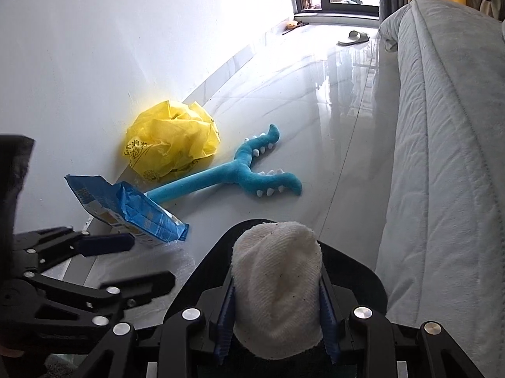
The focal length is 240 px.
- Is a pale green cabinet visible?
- no
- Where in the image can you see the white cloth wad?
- (277, 286)
